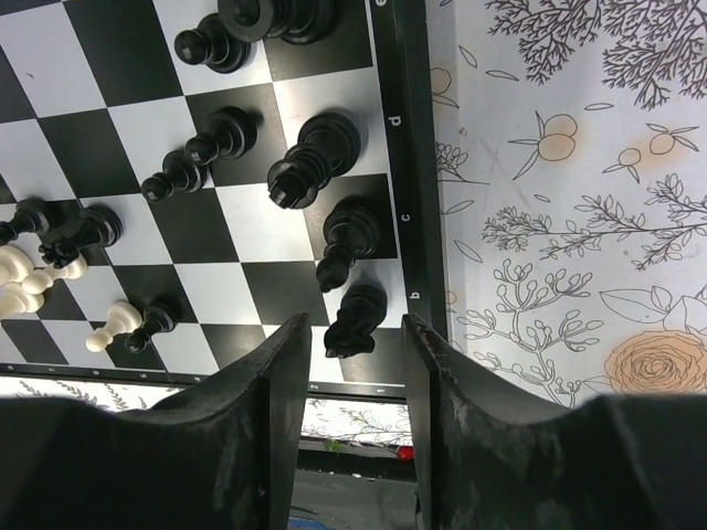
<question>how much further does the gripper need to advance to be level with the black pawn at (207, 44)
(A) 0.7 inches
(B) 0.3 inches
(C) 0.1 inches
(D) 1.5 inches</question>
<answer>(D) 1.5 inches</answer>
<question>Give the lateral move that would center the gripper on the board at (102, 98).
(A) left by 3.4 inches
(B) right by 3.4 inches</question>
<answer>(A) left by 3.4 inches</answer>
<question>What is the fingertip distance to the white pawn at (124, 317)?
(A) 4.5 inches
(B) 2.2 inches</question>
<answer>(A) 4.5 inches</answer>
<question>You're trying to reach the black pawn at (207, 44). Move left or right?
(A) left
(B) right</question>
<answer>(A) left</answer>
<question>Would the hand remain short of the board following a 5 inches forward move along its axis?
(A) Yes
(B) No</question>
<answer>(B) No</answer>
